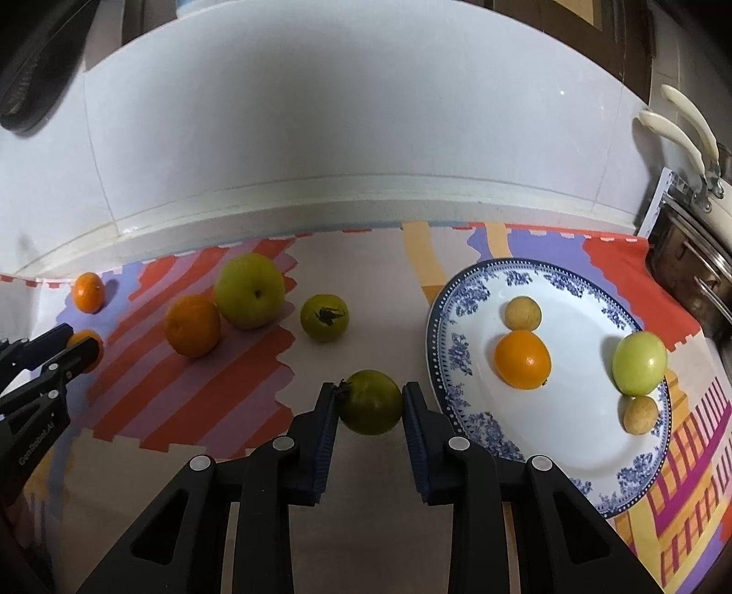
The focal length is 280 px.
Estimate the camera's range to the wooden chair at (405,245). I don't see the wooden chair anywhere in the frame.
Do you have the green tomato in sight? Yes.
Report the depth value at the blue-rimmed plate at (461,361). 157 mm.
